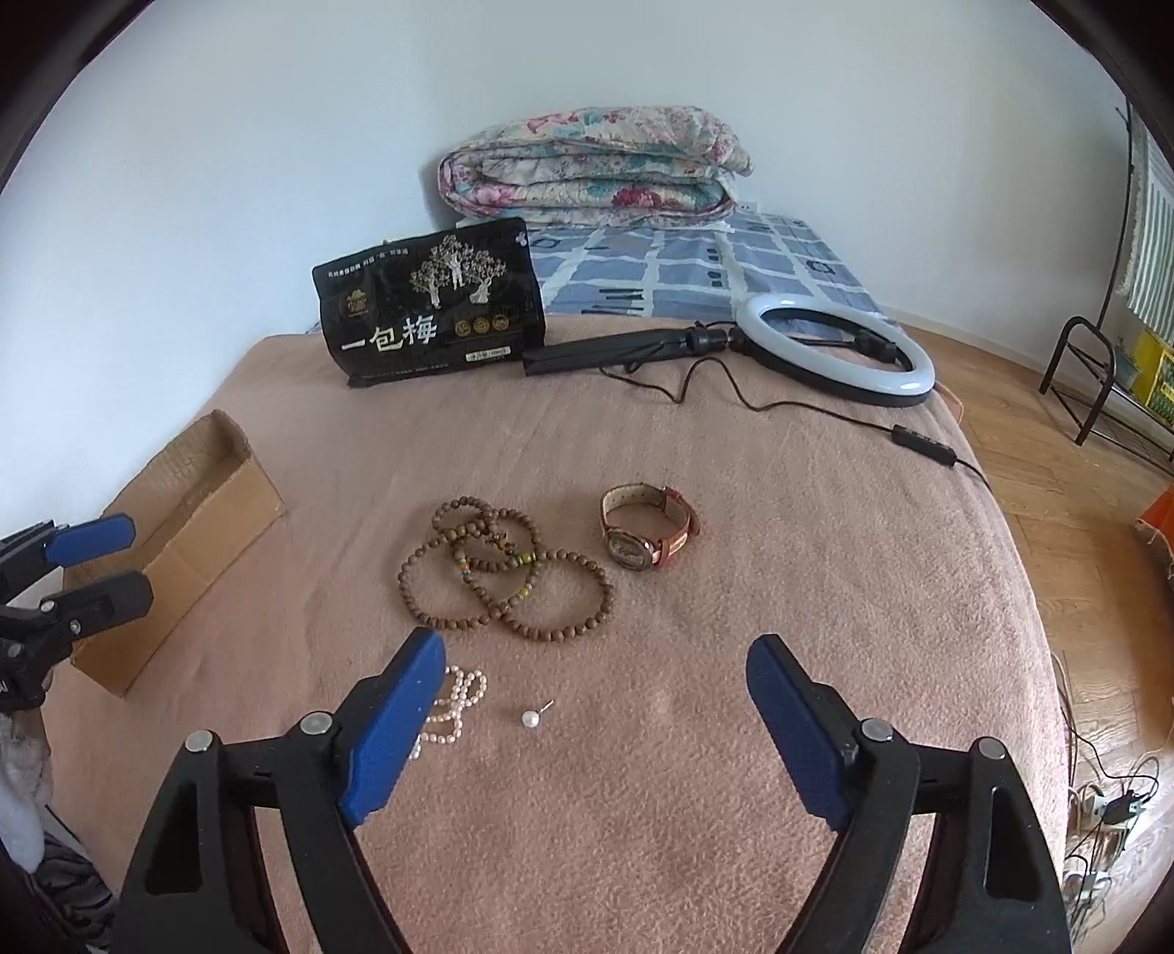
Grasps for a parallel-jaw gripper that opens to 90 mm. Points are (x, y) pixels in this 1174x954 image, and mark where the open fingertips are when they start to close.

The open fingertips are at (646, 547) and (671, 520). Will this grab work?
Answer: No

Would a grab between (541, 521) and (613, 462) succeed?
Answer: No

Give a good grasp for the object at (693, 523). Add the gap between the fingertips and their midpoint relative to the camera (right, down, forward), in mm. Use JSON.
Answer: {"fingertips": [[583, 522], [713, 528]], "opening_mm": 82, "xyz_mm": [36, 10, 283]}

